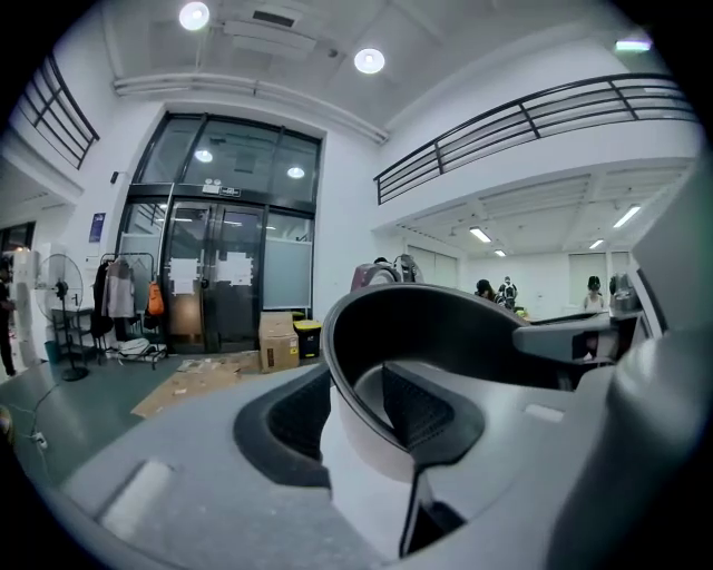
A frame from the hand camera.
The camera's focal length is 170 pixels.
<question>What distance is the pot at (446, 334) from the camera at, in m?</question>
<answer>Roughly 0.17 meters.</answer>
<question>I'd like the distance from the camera to point (211, 214). Report lengths in m.</question>
<answer>Roughly 2.11 meters.</answer>
<question>Which is closest to the camera between point (218, 215) and point (359, 198)?</question>
<answer>Point (218, 215).</answer>
<question>How far off is point (325, 128) from whoever took this picture, in m?</question>
<answer>Roughly 2.88 meters.</answer>
